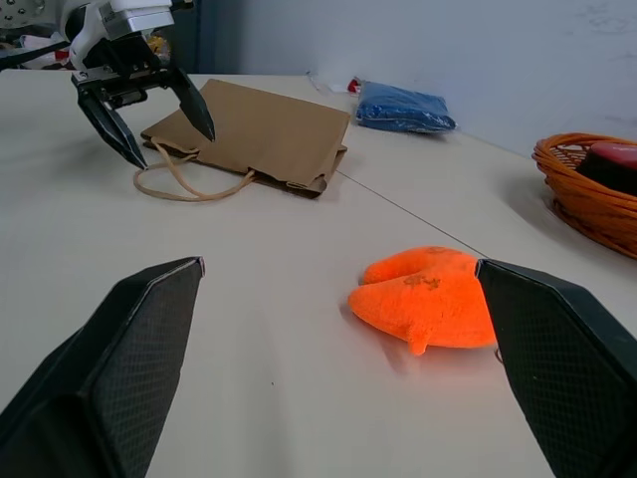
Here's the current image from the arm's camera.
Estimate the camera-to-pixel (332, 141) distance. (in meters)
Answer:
0.449m
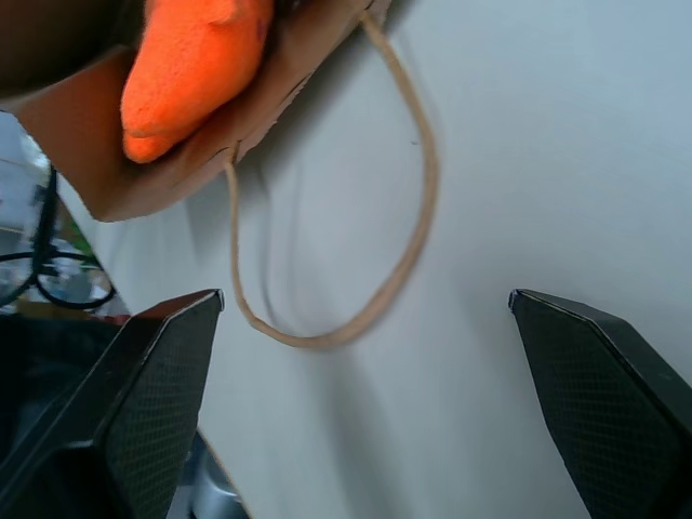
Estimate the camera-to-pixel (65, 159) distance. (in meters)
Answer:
0.172m
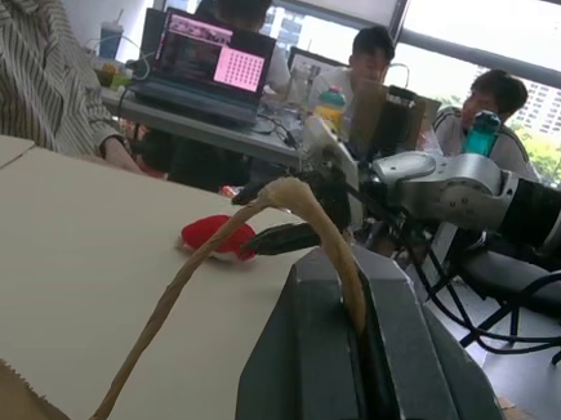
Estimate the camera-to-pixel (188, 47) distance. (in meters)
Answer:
1.144m
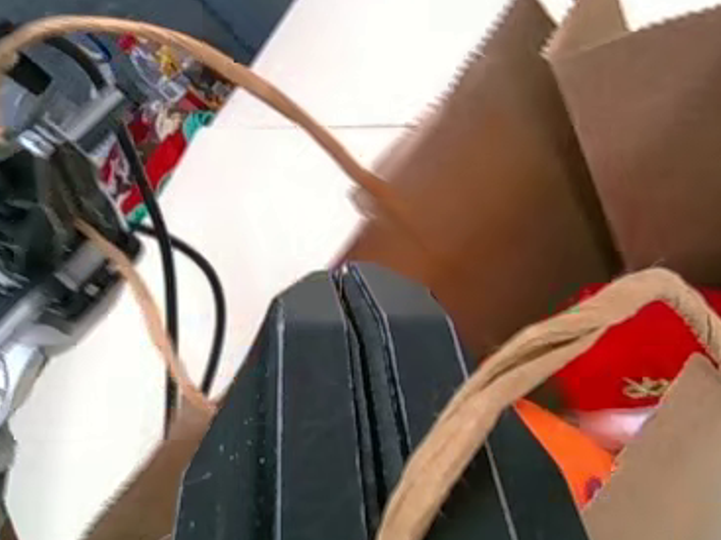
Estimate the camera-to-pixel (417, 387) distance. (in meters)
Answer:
0.068m
